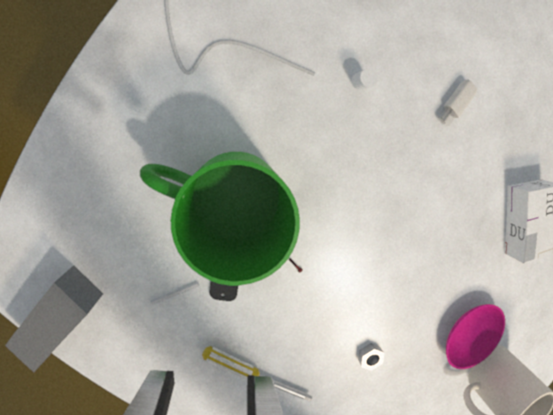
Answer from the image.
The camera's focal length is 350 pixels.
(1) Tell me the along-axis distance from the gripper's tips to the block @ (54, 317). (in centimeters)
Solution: 16 cm
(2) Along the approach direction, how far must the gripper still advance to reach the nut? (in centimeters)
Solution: 21 cm
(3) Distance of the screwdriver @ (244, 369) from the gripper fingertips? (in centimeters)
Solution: 25 cm
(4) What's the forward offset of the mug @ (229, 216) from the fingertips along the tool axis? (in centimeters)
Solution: 21 cm
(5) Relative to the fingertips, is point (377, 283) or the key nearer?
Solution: The key
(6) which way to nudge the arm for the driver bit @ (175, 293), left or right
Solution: Left
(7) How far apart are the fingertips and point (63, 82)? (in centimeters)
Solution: 30 cm
